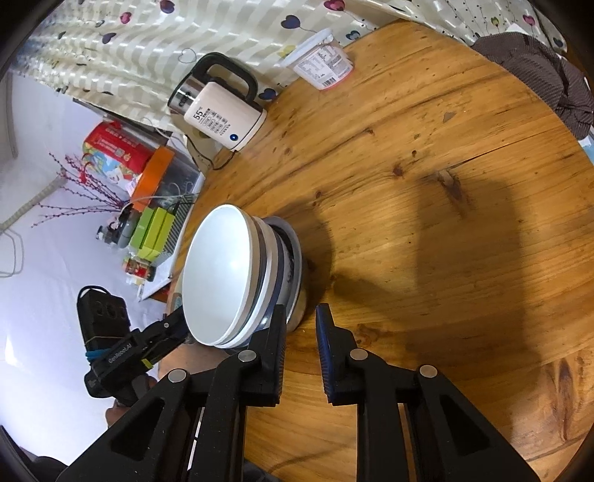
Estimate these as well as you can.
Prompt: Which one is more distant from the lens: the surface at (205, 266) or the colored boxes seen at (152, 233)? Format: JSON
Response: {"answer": "colored boxes seen at (152, 233)"}

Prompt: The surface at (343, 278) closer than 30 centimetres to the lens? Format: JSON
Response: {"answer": true}

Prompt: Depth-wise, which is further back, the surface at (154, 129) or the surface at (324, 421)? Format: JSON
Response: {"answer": "surface at (154, 129)"}

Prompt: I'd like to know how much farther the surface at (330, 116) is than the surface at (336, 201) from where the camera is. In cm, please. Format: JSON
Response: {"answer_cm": 7.0}

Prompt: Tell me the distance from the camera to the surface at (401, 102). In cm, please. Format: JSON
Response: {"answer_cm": 19.3}

